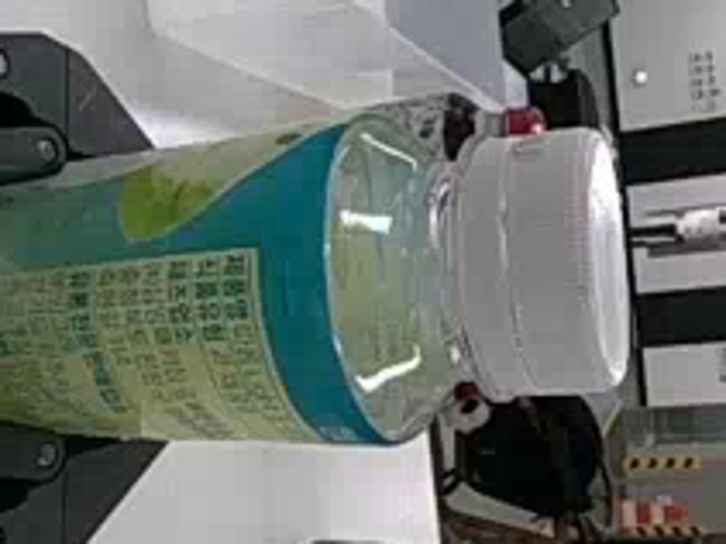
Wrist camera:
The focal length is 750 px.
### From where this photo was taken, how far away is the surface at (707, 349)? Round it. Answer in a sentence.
The camera sees the surface at (707, 349) at a depth of 6.6 metres.

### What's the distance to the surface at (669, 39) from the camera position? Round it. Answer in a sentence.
The surface at (669, 39) sits 6.4 metres from the camera.

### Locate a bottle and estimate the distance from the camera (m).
(166, 294), 0.1 metres

